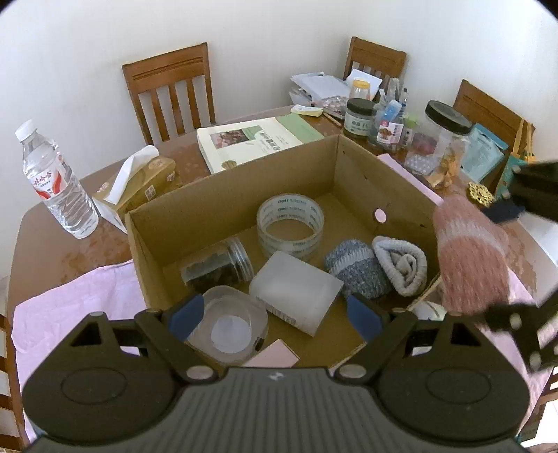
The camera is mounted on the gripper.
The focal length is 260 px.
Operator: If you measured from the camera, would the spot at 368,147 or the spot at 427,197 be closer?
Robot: The spot at 427,197.
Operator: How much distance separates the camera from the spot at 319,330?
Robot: About 10.3 in.
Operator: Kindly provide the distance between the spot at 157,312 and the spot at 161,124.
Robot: About 46.9 in.
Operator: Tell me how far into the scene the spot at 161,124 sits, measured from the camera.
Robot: About 41.4 in.
